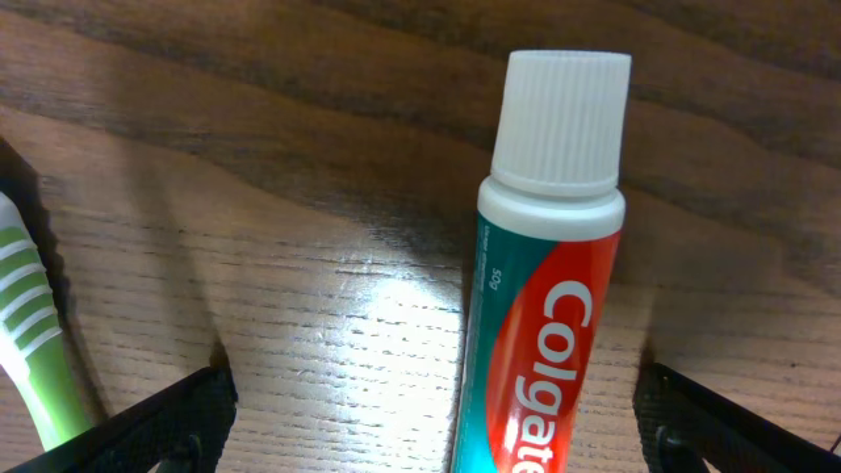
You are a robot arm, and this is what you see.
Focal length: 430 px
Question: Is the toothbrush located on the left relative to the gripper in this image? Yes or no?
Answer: yes

